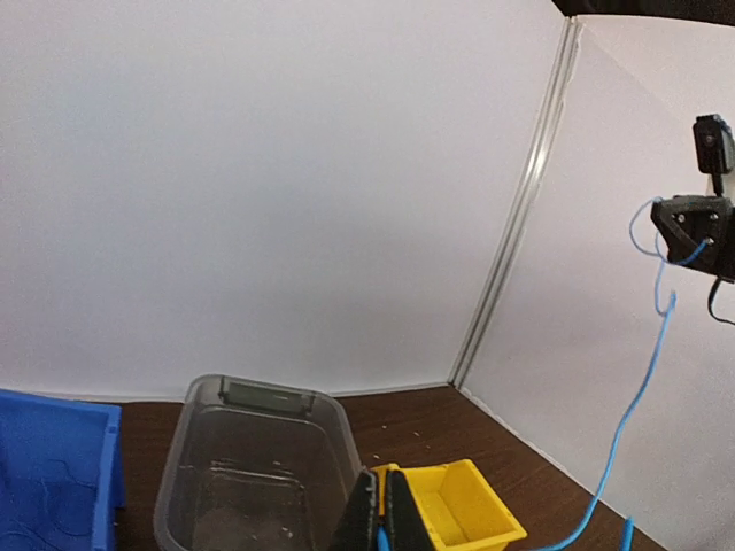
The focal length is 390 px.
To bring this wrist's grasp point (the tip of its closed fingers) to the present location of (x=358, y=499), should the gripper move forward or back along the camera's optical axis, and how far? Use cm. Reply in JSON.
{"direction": "back", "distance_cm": 1.7}

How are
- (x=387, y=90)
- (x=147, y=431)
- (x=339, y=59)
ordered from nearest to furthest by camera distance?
1. (x=147, y=431)
2. (x=339, y=59)
3. (x=387, y=90)

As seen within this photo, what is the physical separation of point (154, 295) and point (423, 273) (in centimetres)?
47.6

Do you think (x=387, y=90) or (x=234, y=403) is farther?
(x=387, y=90)

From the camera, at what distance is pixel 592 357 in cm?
66.1

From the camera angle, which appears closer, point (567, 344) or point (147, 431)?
point (147, 431)

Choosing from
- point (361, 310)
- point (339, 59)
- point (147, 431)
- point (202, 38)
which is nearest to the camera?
point (202, 38)

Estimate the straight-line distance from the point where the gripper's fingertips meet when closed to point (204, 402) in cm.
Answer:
35.2

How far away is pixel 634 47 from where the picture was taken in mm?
594

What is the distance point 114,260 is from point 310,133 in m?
0.323

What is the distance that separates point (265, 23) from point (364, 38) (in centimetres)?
15.3

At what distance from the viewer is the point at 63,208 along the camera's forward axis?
1.199 ft

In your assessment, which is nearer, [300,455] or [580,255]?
[300,455]

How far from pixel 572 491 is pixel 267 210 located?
0.690 m

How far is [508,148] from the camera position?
74.5cm

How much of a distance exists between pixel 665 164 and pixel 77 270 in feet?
3.182

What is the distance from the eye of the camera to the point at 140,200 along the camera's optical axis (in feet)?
1.386

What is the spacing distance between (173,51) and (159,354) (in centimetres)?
42.0

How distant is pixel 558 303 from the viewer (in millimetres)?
735

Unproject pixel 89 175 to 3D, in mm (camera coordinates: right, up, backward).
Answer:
(-356, 139, -372)

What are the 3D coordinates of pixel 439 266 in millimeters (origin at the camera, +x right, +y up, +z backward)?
(122, 41, -754)

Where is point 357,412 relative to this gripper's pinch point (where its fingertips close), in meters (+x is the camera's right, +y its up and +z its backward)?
(-0.036, -0.166, -0.560)

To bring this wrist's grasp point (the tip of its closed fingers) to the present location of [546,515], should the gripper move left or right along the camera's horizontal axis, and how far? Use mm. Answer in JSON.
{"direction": "right", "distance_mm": 260}

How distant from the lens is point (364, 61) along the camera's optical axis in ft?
1.687

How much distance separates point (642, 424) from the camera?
55.7 centimetres

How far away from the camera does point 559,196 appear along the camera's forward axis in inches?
29.47

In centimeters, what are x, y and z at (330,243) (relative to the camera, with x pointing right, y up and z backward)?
(-7.4, 6.9, -60.3)
